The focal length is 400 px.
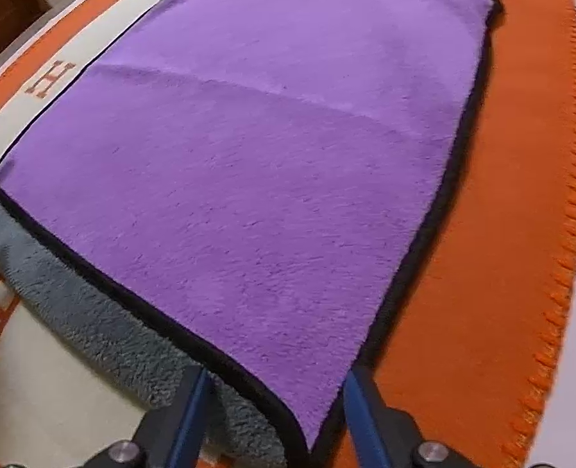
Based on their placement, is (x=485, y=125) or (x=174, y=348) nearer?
(x=174, y=348)

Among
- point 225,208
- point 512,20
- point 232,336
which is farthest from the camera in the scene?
point 512,20

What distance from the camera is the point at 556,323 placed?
0.137 m

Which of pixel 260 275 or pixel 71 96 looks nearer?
pixel 260 275

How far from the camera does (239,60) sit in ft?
0.787

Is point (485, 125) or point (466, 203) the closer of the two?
point (466, 203)

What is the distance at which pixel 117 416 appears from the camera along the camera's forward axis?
0.144 meters

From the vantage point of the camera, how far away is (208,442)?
0.443ft

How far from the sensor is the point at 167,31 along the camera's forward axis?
281mm

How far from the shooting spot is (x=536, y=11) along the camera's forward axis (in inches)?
10.06

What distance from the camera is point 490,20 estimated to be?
23.9 cm

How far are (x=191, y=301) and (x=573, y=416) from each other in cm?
17.1

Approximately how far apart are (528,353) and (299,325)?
0.315 ft

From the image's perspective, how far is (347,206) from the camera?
173mm

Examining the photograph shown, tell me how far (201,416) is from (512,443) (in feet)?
0.380

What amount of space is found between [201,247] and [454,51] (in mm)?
197

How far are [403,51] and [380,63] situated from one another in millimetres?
22

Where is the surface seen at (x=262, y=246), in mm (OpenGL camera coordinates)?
(-11, -6, -170)

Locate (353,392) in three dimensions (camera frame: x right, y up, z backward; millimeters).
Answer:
(19, -45, -105)

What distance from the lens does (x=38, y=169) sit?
8.84 inches

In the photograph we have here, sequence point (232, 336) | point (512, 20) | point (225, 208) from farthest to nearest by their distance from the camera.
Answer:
point (512, 20) > point (225, 208) > point (232, 336)

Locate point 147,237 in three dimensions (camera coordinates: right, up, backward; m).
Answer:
(-0.068, -0.001, -0.181)

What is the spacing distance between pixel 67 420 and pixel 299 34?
26.8cm
